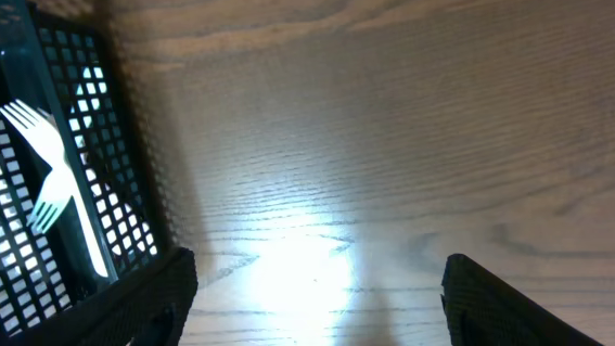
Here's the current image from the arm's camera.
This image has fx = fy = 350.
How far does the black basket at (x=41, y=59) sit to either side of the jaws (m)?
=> left 0.175 meters
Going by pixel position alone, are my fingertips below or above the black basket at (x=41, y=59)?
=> below
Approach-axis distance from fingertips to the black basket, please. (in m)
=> 0.151 meters
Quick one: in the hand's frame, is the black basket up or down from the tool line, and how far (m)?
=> up 0.031 meters
